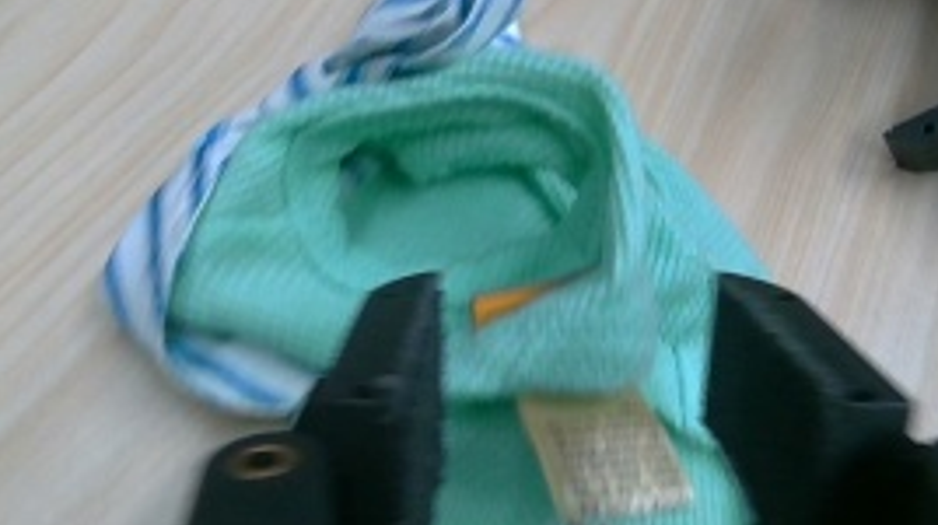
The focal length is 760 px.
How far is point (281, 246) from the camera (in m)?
0.17
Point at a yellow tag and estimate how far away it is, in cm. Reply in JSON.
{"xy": [610, 467], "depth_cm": 12.9}
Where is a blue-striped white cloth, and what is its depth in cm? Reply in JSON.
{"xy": [446, 15], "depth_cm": 18.9}
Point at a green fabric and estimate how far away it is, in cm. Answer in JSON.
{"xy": [477, 173], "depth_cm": 18.9}
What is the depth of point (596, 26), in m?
0.25
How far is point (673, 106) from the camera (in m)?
0.24
